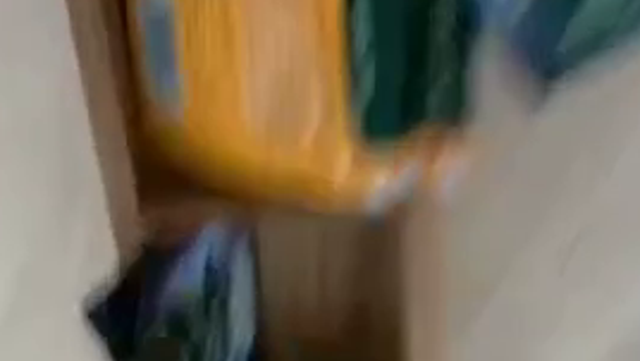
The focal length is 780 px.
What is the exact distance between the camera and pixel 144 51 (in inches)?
7.22

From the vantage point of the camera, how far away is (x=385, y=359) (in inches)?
10.33

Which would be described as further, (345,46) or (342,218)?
(342,218)

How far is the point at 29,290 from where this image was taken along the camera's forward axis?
9.47 inches

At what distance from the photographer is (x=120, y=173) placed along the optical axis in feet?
0.585

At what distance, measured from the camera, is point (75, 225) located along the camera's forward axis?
0.234m

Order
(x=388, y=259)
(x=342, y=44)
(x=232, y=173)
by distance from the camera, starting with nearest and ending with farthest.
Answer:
(x=342, y=44)
(x=232, y=173)
(x=388, y=259)

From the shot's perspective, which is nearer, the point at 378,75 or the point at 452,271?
the point at 378,75

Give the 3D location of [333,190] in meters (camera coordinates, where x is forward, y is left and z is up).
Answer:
(0.173, -0.002, -0.002)

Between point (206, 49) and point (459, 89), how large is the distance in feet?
0.179

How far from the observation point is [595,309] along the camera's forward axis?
0.269 m

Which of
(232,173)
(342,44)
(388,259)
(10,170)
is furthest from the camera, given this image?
(388,259)

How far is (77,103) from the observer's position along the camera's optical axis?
22.0cm

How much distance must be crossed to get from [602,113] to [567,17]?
0.107 ft

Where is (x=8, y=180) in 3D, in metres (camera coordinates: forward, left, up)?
(0.225, 0.095, 0.001)

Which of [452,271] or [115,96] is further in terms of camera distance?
[452,271]

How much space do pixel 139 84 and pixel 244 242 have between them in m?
0.054

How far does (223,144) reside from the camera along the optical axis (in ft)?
0.602

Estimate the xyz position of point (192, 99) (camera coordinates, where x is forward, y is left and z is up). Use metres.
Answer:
(0.182, 0.030, 0.019)

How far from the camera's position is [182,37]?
17.6 cm
